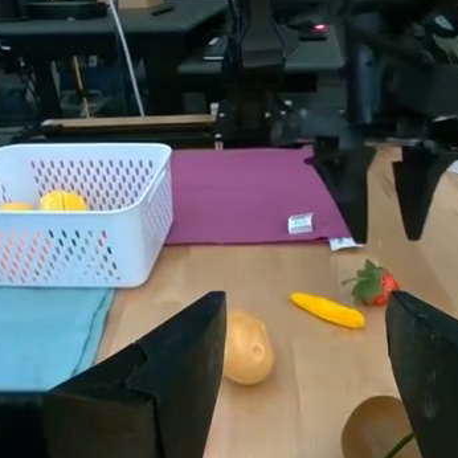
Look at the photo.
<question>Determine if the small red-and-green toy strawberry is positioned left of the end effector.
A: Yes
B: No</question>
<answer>B: No</answer>
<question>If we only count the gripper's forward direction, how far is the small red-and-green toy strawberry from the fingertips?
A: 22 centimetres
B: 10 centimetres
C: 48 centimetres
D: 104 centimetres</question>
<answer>A: 22 centimetres</answer>
